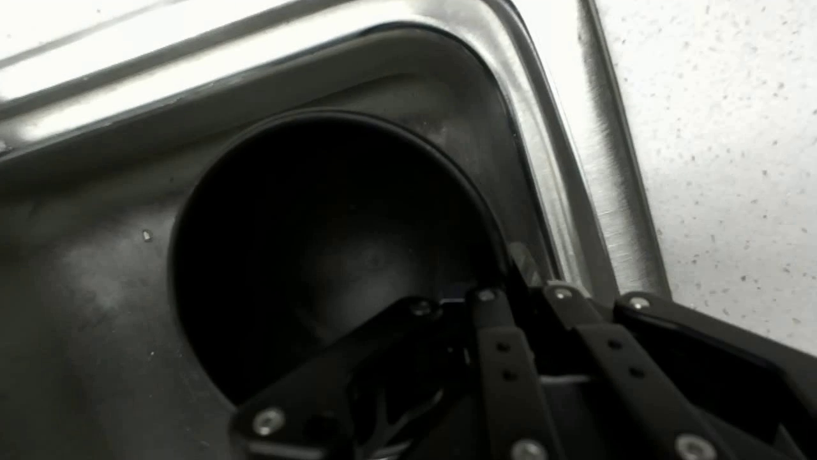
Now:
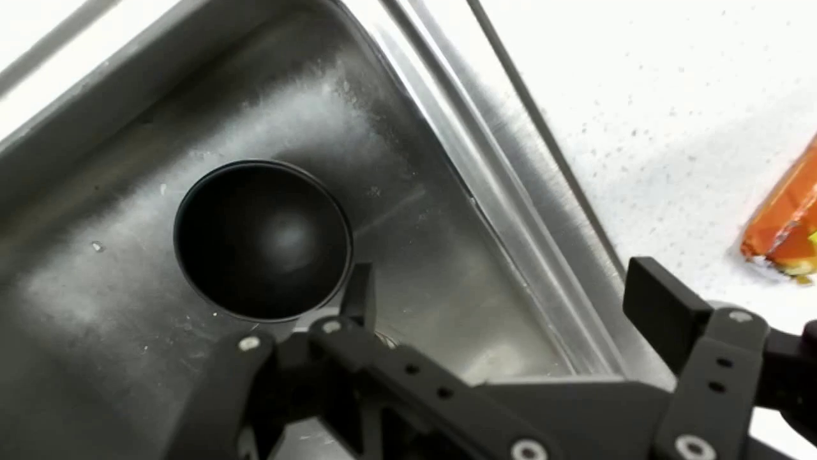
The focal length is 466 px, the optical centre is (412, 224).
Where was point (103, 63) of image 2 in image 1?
[249, 64]
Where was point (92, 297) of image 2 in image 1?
[120, 285]
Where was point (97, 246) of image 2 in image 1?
[147, 236]
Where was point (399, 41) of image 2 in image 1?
[539, 121]
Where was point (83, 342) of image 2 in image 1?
[92, 328]
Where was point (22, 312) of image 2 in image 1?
[46, 280]
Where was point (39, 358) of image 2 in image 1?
[42, 333]
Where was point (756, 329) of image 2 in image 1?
on the gripper
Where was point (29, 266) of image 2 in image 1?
[73, 236]
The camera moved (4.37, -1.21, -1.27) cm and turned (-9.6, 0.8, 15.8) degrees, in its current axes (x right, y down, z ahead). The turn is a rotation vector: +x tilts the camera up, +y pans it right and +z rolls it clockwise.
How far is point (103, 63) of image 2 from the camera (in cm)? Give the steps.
Match in image 1: (249, 64)
Lens distortion: small
Without the rotation = (249, 64) rotated by (9.6, -0.8, -15.8) degrees = (179, 27)
Disparity in x = 179 − 103 = 76 px
Pixels from centre = 179 − 412 = -233 px
Depth = (focal length × move right − pixels from centre × move ahead) ÷ disparity = (466 × 4.37 − (-233) × (-1.27)) ÷ 76 = (2036.42 − 295.91) ÷ 76 = 1740.51 ÷ 76 = 22.9 cm
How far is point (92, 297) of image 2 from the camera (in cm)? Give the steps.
Match in image 1: (120, 285)
Lens distortion: small
Without the rotation = (120, 285) rotated by (9.6, -0.8, -15.8) degrees = (134, 285)
Disparity in x = 134 − 92 = 42 px
Pixels from centre = 134 − 412 = -278 px
Depth = (focal length × move right − pixels from centre × move ahead) ÷ disparity = (466 × 4.37 − (-278) × (-1.27)) ÷ 42 = (2036.42 − 353.06) ÷ 42 = 1683.36 ÷ 42 = 40.1 cm
